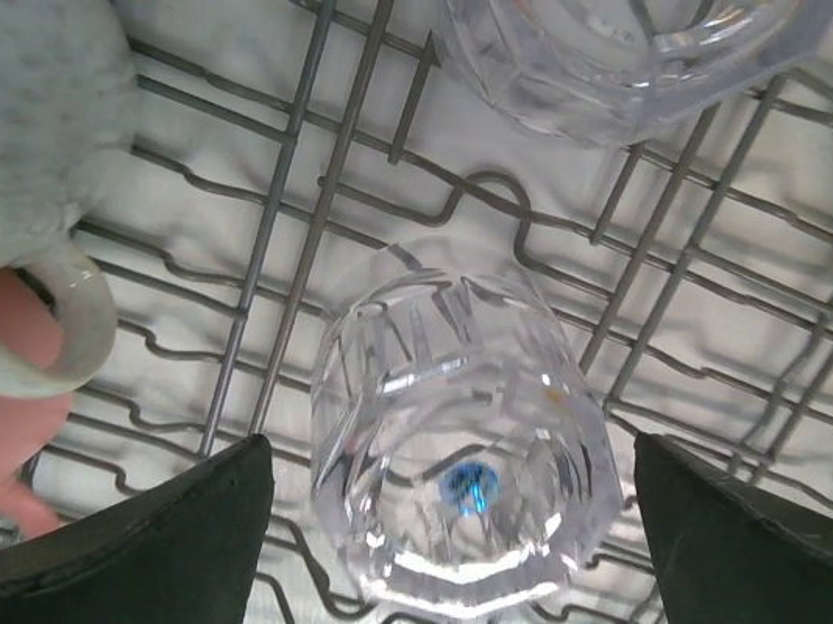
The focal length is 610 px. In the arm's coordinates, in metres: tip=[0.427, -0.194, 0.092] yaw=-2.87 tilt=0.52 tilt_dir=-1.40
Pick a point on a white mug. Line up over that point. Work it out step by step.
White mug: pixel (46, 70)
Going straight down, the gripper lands at: (443, 355)
Error right in the picture ≈ -0.078 m
Error up in the picture ≈ 0.086 m
Picture right, in the arm's axes = (cos(yaw), sin(yaw)) = (cos(-2.87), sin(-2.87)) = (-0.963, -0.268)
Picture up, in the arm's axes = (-sin(yaw), cos(yaw)) = (0.268, -0.963)
Move = error right × picture right + error up × picture up = -0.078 × (-0.963, -0.268) + 0.086 × (0.268, -0.963) = (0.098, -0.062) m
Goal = tip + move = (0.427, -0.194) + (0.098, -0.062) = (0.525, -0.256) m
Distance to move = √(0.098² + (-0.062)²) = 0.116 m
Lined up already (within 0.02 m)? 0.116 ≥ 0.02, so no
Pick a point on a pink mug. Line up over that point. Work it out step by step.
Pink mug: pixel (0, 429)
Going straight down, the gripper lands at: (443, 355)
Error right in the picture ≈ -0.131 m
Error up in the picture ≈ -0.005 m
Picture right, in the arm's axes = (cos(yaw), sin(yaw)) = (cos(-2.87), sin(-2.87)) = (-0.963, -0.268)
Picture up, in the arm's axes = (-sin(yaw), cos(yaw)) = (0.268, -0.963)
Move = error right × picture right + error up × picture up = -0.131 × (-0.963, -0.268) + (-0.005) × (0.268, -0.963) = (0.125, 0.040) m
Goal = tip + move = (0.427, -0.194) + (0.125, 0.040) = (0.552, -0.154) m
Distance to move = √(0.125² + 0.040²) = 0.131 m
Lined up already (within 0.02 m)? 0.131 ≥ 0.02, so no
